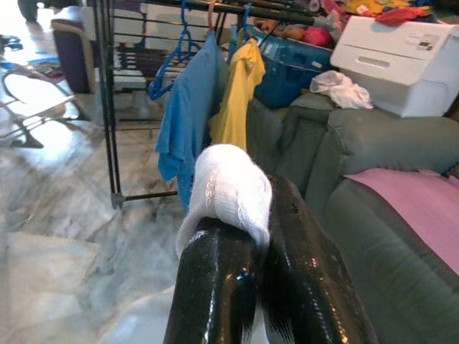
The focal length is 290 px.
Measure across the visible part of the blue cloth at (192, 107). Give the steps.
Physical span ≈ 33.8 cm
Edges: (172, 177), (214, 34)
Span in pixels = √((214 - 172)² + (177 - 34)²) = 149 px
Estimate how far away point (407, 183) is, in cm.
89.3
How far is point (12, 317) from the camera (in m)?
0.84
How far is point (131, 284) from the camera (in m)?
0.96
